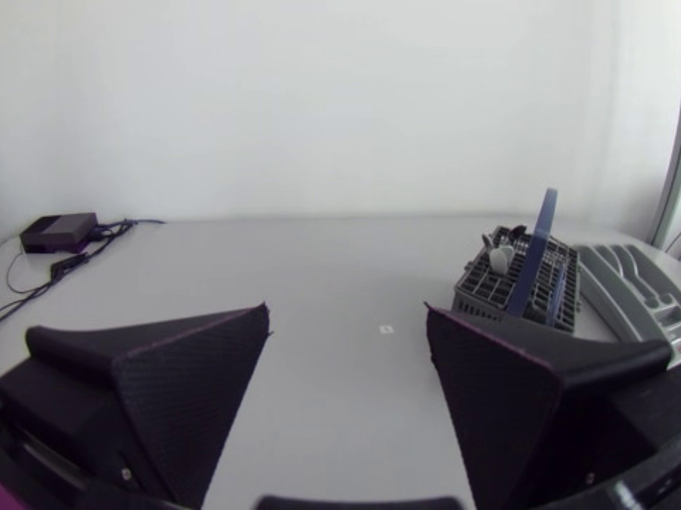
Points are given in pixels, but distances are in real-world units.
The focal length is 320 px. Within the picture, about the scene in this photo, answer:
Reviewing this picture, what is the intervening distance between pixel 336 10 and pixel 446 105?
33.0cm

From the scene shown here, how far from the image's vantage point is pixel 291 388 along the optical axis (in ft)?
1.182

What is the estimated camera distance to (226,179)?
0.703 metres

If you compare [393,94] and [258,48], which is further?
[393,94]

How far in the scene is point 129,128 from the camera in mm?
602

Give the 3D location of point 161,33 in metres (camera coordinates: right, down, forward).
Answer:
(-0.405, -0.472, 0.498)

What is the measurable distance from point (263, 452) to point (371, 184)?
614 mm

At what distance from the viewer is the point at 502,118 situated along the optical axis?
0.680m

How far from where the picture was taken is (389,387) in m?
0.366

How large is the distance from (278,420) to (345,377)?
100mm

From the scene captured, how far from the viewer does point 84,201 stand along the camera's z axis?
67.5 centimetres

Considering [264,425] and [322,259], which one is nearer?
[264,425]

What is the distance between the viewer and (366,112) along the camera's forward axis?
2.152 ft

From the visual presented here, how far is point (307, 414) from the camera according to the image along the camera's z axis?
331 mm

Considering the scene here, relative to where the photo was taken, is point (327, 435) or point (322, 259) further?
point (322, 259)

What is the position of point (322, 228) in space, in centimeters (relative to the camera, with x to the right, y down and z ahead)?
(-4.0, -5.8, 71.8)

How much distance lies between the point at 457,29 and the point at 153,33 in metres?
0.687
